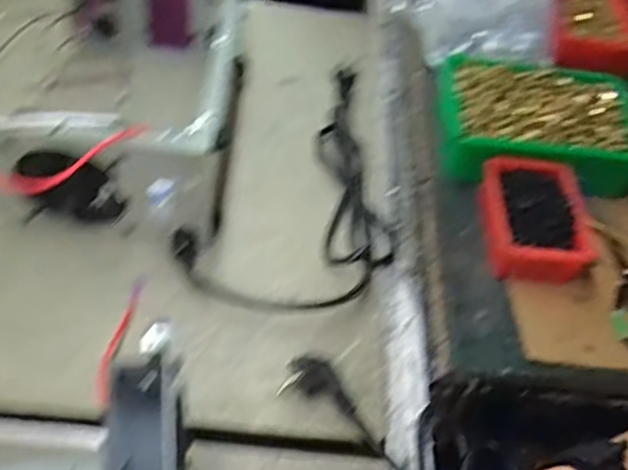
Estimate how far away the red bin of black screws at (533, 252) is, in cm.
74.4
